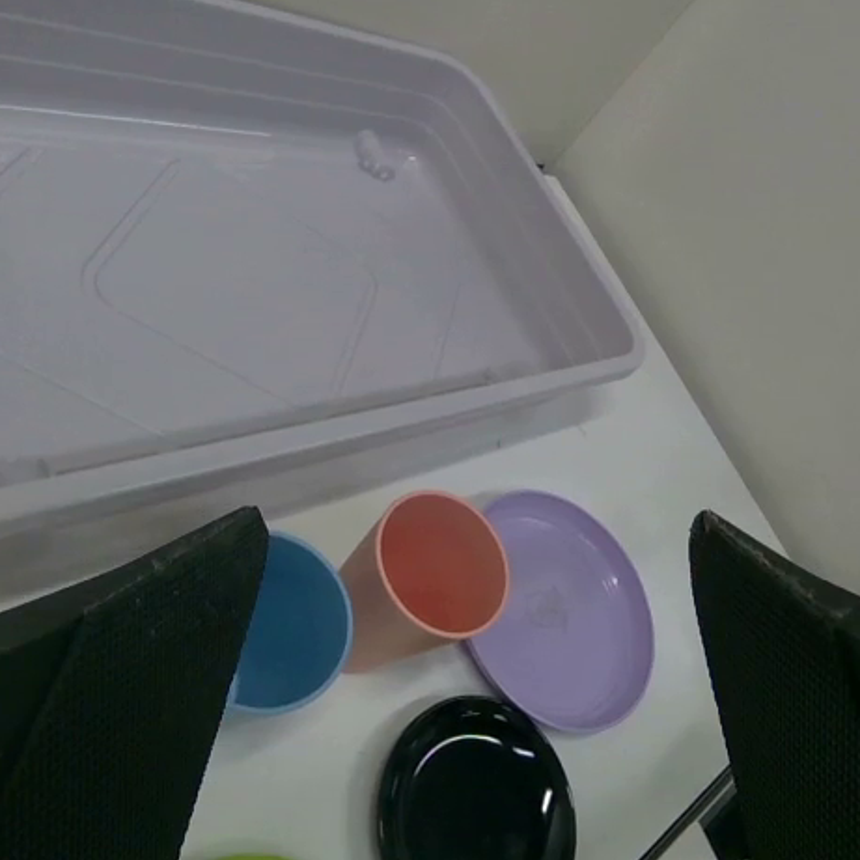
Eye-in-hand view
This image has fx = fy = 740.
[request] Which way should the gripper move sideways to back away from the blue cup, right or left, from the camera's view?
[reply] right
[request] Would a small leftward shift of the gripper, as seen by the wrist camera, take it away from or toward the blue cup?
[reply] toward
